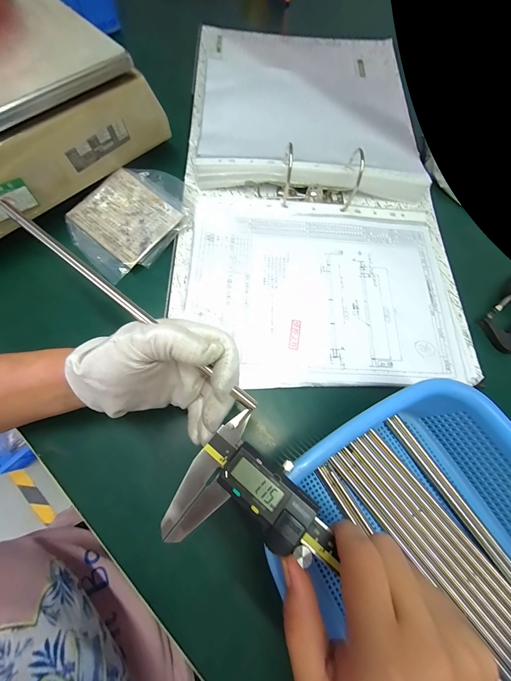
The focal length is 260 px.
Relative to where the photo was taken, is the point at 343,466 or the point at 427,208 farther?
the point at 427,208

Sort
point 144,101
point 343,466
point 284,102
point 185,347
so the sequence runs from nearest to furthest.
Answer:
point 185,347, point 343,466, point 144,101, point 284,102

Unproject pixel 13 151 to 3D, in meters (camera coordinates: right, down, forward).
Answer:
(-0.226, -0.176, 0.243)

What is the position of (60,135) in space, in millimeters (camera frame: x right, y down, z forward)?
(-197, -206, 262)

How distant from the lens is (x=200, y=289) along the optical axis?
11.53 inches

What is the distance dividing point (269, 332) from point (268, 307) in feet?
0.10

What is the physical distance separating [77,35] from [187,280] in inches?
9.60

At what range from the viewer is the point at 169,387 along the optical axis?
8.03 inches

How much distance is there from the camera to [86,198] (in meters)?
0.31

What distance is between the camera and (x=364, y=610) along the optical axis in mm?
120

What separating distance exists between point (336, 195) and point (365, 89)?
206 millimetres

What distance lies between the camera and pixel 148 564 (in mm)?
223

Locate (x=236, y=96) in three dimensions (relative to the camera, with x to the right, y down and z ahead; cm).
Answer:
(-2.7, -35.0, 37.4)

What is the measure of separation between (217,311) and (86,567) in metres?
0.27

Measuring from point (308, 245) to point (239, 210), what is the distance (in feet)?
0.32

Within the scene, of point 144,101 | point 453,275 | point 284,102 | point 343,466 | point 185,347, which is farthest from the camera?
point 284,102

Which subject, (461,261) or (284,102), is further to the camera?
(284,102)

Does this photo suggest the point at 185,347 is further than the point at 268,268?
No

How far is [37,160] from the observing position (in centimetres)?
26.0

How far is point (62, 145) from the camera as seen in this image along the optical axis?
26.8 centimetres

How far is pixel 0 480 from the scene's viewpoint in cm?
75.6

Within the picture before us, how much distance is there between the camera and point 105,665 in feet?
0.55

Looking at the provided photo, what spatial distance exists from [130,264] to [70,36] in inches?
8.35
